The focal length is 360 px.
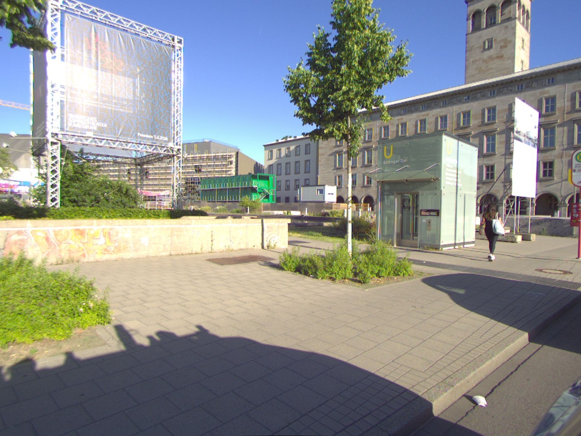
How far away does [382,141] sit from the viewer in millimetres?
15152

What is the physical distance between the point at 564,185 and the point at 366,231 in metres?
41.6

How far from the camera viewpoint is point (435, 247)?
1353 cm

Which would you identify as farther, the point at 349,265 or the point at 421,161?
the point at 421,161

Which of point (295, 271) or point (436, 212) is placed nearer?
point (295, 271)

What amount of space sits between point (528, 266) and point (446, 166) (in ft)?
16.2

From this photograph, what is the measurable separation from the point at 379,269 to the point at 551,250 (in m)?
10.1

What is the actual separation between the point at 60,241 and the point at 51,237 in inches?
7.6

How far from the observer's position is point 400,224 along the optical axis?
589 inches

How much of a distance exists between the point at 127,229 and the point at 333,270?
16.6 ft

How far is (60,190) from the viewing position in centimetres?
1333

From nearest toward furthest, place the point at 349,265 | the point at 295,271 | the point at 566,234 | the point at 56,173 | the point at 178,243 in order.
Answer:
the point at 349,265 → the point at 295,271 → the point at 178,243 → the point at 56,173 → the point at 566,234

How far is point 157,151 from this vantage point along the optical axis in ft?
51.9

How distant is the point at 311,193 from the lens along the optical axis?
65.0 metres

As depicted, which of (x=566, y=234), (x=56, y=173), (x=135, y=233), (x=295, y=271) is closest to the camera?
(x=295, y=271)

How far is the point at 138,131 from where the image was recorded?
15.1 m

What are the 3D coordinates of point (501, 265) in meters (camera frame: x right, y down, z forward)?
(5.48, 1.19, 9.46)

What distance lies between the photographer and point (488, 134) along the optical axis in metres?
53.7

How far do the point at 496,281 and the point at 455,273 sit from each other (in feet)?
2.97

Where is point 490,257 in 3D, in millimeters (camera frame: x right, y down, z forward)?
(6184, 1166, 11286)

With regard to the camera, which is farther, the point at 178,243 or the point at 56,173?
the point at 56,173

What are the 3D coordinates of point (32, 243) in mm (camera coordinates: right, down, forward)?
(-5337, 505, 7367)

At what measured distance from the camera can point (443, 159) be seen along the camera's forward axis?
43.6ft
